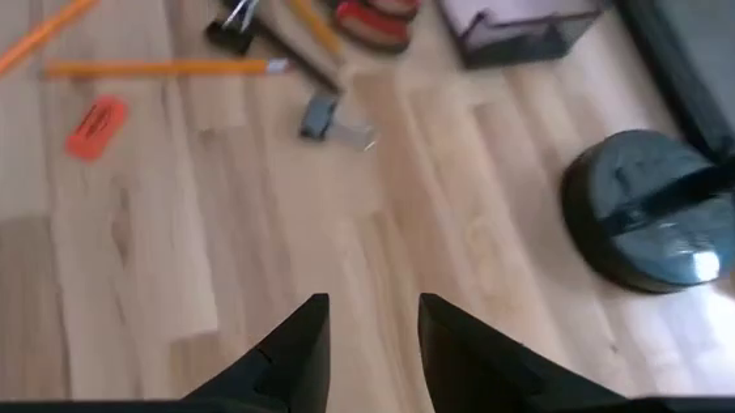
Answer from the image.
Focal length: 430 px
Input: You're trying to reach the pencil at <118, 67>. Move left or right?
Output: Left.
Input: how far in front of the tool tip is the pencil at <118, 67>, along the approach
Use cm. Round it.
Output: Around 24 centimeters.
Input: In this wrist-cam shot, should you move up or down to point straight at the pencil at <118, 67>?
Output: Up.
